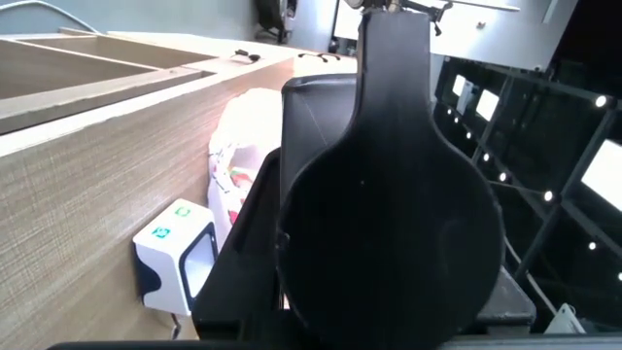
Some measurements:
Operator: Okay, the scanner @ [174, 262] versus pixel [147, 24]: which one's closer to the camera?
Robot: The scanner @ [174, 262]
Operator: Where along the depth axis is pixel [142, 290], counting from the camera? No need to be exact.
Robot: Approx. 379 millimeters
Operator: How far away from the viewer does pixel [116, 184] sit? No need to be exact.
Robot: Approx. 312 millimeters
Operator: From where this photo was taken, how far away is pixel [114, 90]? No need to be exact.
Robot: Approx. 412 millimeters
